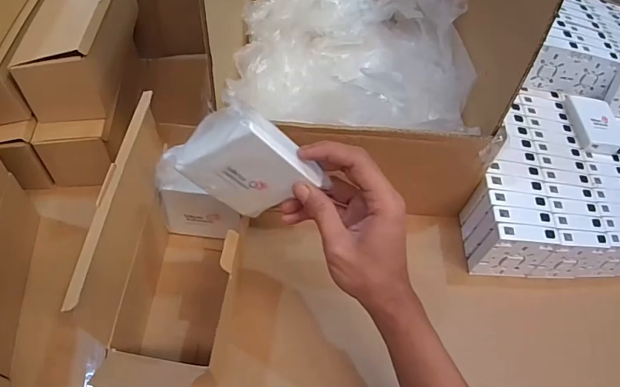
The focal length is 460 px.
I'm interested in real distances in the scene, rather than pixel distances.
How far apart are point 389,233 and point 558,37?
1.462 ft

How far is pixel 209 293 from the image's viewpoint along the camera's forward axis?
46.5 centimetres

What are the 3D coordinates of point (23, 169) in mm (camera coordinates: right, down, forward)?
(-326, -33, 448)

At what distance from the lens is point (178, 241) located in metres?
0.50

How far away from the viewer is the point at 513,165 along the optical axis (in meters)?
0.52

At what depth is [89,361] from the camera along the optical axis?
1.334 feet

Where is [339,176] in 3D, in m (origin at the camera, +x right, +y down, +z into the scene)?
(0.025, -0.014, 0.390)

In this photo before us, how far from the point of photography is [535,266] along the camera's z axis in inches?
20.17

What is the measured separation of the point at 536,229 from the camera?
470 millimetres

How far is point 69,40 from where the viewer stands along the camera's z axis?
0.39 m

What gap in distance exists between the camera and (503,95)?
43.9cm

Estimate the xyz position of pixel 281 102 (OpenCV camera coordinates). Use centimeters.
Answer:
(-2.9, -9.7, 48.1)

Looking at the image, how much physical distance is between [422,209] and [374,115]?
5.10 inches

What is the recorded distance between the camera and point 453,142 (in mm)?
444
